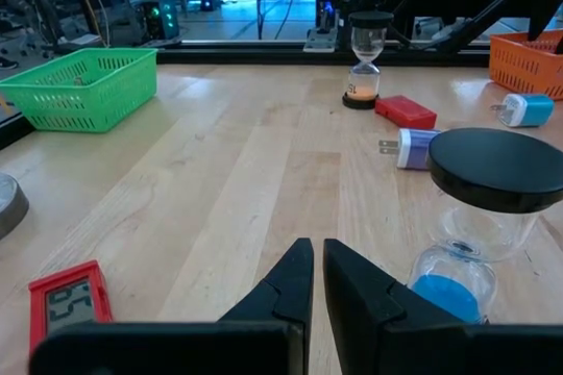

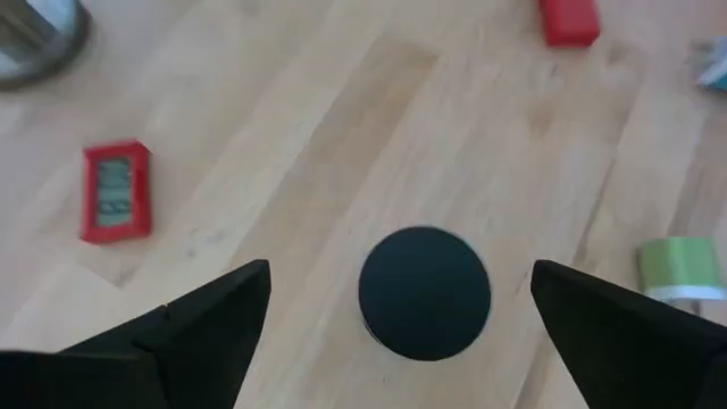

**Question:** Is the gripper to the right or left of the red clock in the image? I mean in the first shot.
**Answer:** Right

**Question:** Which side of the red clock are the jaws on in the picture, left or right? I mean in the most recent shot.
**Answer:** Right

